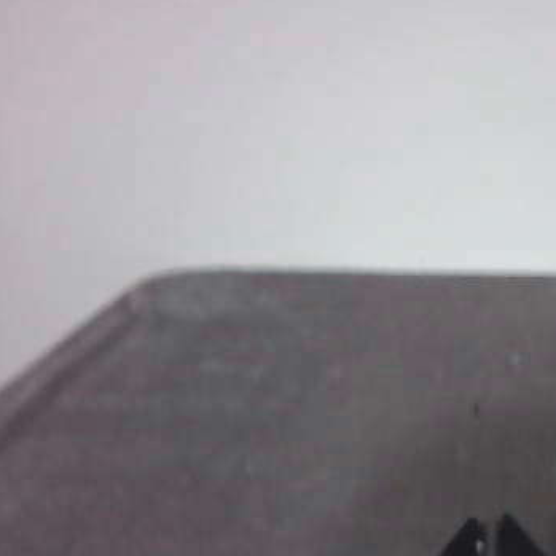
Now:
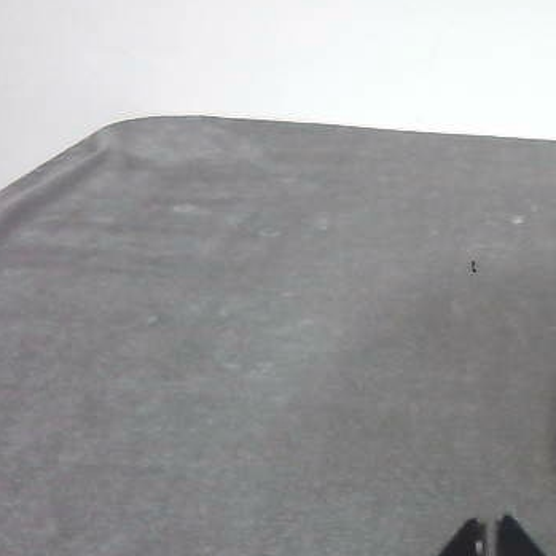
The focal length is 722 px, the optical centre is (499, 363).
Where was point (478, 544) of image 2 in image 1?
on the gripper
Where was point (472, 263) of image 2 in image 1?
[475, 407]
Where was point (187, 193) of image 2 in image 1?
[213, 348]
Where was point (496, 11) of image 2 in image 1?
[489, 170]
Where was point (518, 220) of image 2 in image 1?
[516, 360]
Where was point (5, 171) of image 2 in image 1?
[41, 323]
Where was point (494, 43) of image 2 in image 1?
[489, 196]
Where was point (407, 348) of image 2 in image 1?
[417, 497]
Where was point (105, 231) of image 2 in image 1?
[141, 391]
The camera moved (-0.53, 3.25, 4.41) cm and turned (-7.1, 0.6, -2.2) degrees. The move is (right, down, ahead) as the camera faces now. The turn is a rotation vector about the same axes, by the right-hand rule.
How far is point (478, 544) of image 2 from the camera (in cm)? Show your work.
Match in image 1: it moves with the camera, so can't triangulate
Depth by eye ≈ 11.6 cm
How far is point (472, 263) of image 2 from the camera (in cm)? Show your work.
Match in image 1: (475, 407)
Lens distortion: small
Without the rotation = (475, 407) rotated by (7.1, -0.6, 2.2) degrees = (467, 316)
Disparity in y = 316 - 263 = 53 px
Pixels from centre = 316 - 363 = -47 px
Depth = (focal length * move down - pixels from centre * move ahead) / disparity = (722 * 3.25 - (-47) * 4.41) / 53 = (2346.5 - (-207.27)) / 53 = 2553.77 / 53 = 48.2 cm
